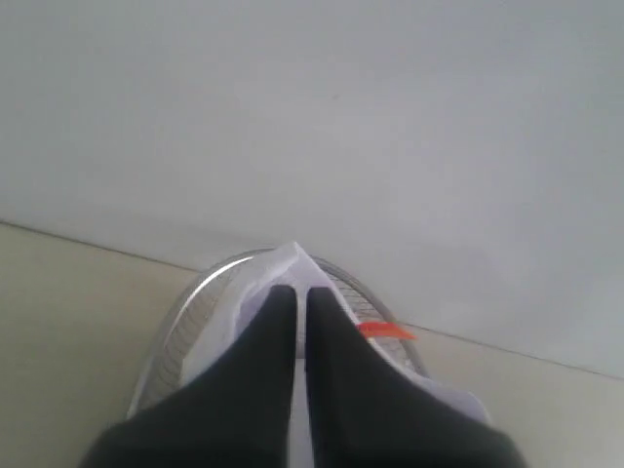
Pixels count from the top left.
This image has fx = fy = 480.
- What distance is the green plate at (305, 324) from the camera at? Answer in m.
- Not in the image.
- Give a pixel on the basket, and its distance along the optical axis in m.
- (184, 318), 0.340 metres
